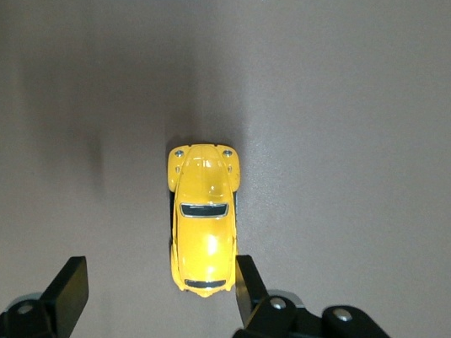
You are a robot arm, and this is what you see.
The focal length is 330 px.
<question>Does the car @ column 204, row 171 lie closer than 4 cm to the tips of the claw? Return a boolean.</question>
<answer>False</answer>
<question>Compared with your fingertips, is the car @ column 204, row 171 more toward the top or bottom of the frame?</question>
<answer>Top</answer>
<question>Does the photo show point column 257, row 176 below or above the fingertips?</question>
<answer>Above</answer>
